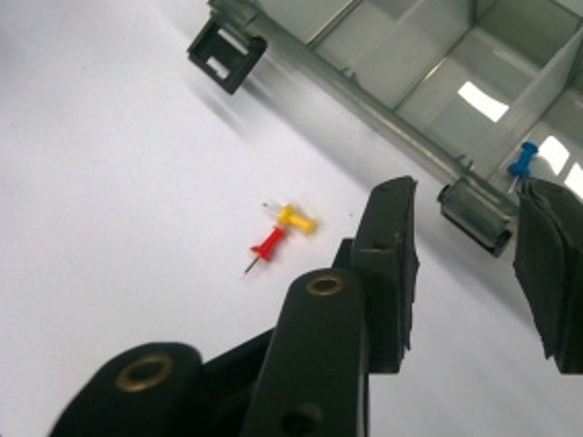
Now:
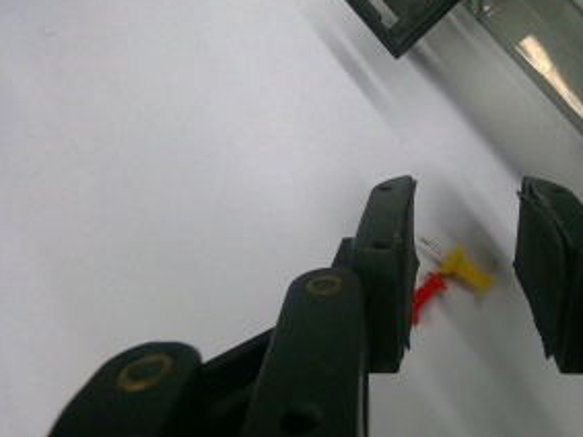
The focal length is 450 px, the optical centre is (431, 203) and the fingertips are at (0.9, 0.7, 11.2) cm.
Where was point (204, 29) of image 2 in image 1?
[119, 103]
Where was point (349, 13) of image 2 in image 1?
[202, 75]
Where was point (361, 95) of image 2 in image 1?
[227, 127]
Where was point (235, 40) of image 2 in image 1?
[140, 106]
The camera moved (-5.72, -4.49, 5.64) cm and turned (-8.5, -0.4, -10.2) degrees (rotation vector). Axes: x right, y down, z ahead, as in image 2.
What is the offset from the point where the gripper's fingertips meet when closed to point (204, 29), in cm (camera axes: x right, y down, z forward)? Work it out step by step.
In image 1: (119, 103)
Lens distortion: small
Corrected for the turn = (119, 103) rotated by (8.5, 0.4, 10.2) degrees = (136, -26)
Shift in x = 136 - 204 = -68 px
Pixels from centre = 136 - 431 = -295 px
Depth = (focal length × move right - pixels from centre × move ahead) / shift = (450 × (-5.72) - (-295) × 5.64) / (-68) = (-2574 - (-1663.8)) / (-68) = -910.2 / (-68) = 13.4 cm
Right of the camera = (x - centre x) × depth / focal length = (204 - 431) × 13.4 / 450 = -6.8 cm
Down from the camera = (y - centre y) × depth / focal length = (29 - 203) × 13.4 / 450 = -5.2 cm
From the fingertips = (right, down, depth) - fingertips = (-6.8, -5.2, 13.4) - (0.9, 0.7, 11.2) = (-7.7, -5.9, 2.2) cm
Between the fingers? no
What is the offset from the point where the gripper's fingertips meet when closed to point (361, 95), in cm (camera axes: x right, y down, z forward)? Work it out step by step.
In image 1: (227, 127)
Lens distortion: small
Corrected for the turn = (227, 127) rotated by (8.5, 0.4, 10.2) degrees = (245, 20)
Shift in x = 245 - 361 = -116 px
Pixels from centre = 245 - 431 = -186 px
Depth = (focal length × move right - pixels from centre × move ahead) / shift = (450 × (-5.72) - (-186) × 5.64) / (-116) = (-2574 - (-1049.04)) / (-116) = -1524.96 / (-116) = 13.1 cm
Right of the camera = (x - centre x) × depth / focal length = (361 - 431) × 13.1 / 450 = -2.0 cm
Down from the camera = (y - centre y) × depth / focal length = (95 - 203) × 13.1 / 450 = -3.1 cm
From the fingertips = (right, down, depth) - fingertips = (-2.0, -3.1, 13.1) - (0.9, 0.7, 11.2) = (-2.9, -3.8, 1.9) cm
Between the fingers? no
